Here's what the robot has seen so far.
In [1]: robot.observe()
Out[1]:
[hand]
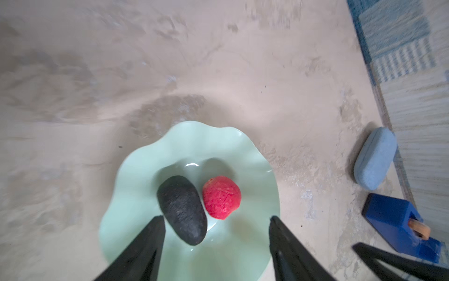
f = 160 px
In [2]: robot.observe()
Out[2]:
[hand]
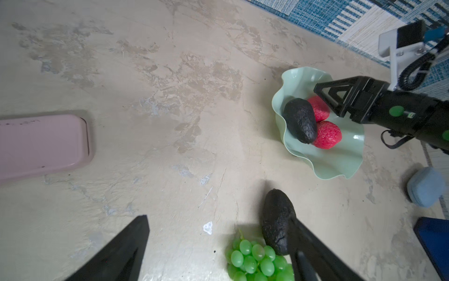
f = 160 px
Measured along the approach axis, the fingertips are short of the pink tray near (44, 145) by 10.9 centimetres.
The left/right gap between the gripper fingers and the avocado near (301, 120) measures 17.6 centimetres right.
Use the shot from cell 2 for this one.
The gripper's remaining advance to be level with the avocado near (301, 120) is 23.3 centimetres.
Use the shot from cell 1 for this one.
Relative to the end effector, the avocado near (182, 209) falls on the left.
